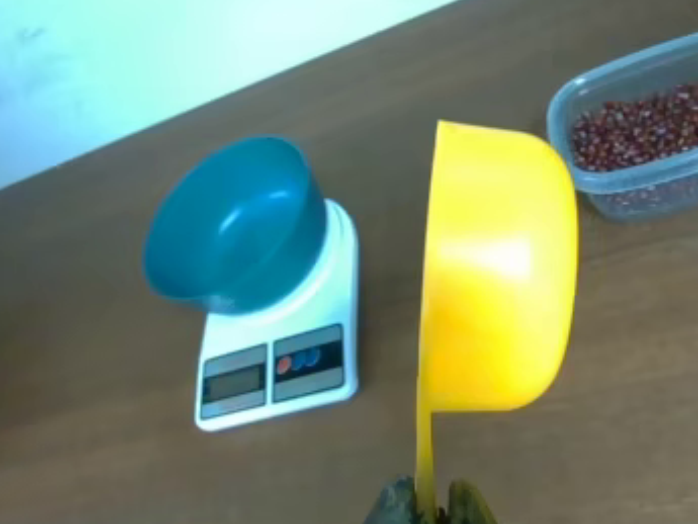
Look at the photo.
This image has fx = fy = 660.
### Pushing it away from the image centre, which direction does the teal bowl @ [239, 223] go: left or right? Return JSON.
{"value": "left"}

### When the yellow scoop @ [500, 302] is dragged toward the photo's centre, which side of it trails, left or right? Return JSON.
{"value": "right"}

